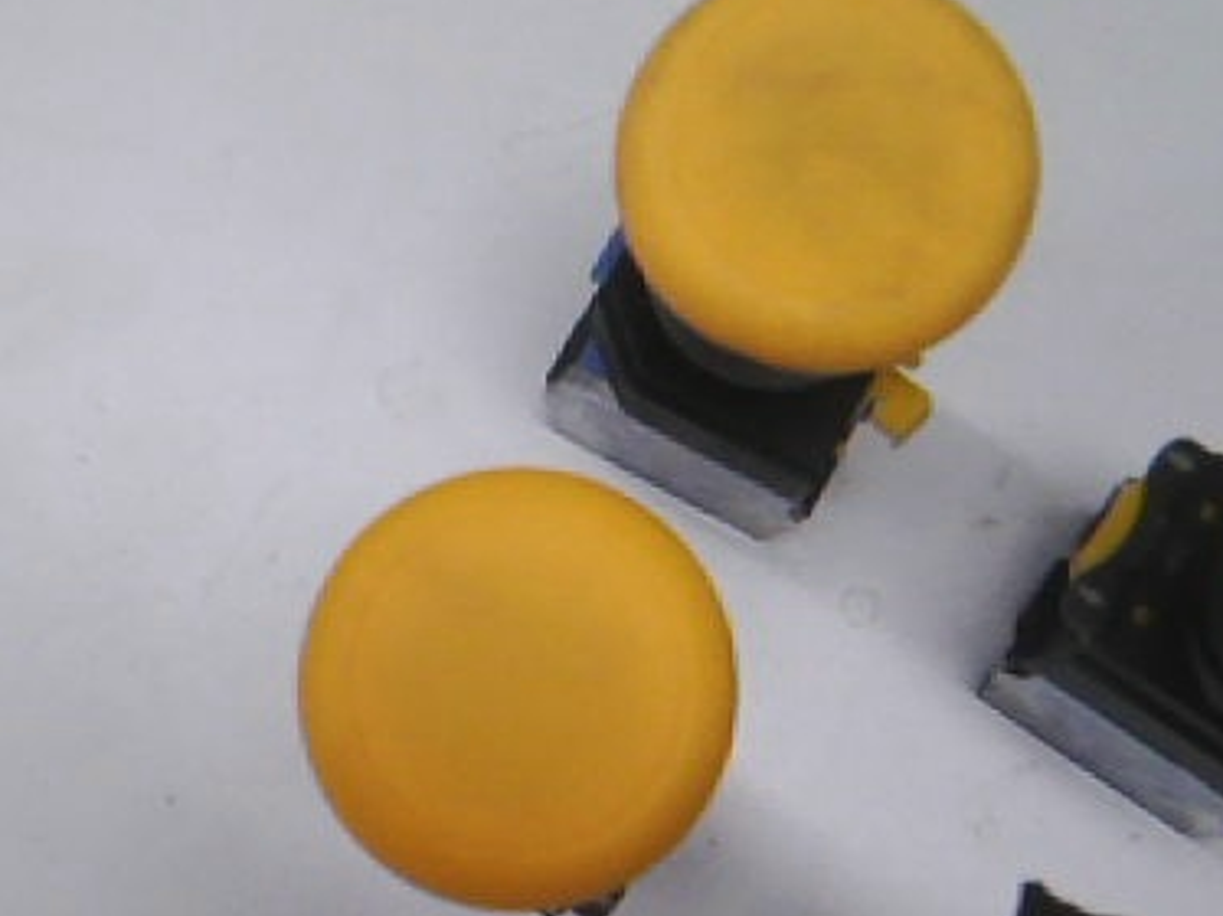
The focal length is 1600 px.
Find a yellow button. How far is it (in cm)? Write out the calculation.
Location: (521, 659)
Opposite edges: (518, 469), (518, 907)
Apparent size = 907 − 469 = 438 px
Real size ≈ 3.8 cm
Depth = focal length × real size / apparent size = 1600 × 3.8 / 438 = 13.9 cm
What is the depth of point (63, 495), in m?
0.22
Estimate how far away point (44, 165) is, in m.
0.22
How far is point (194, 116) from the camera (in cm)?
22.4
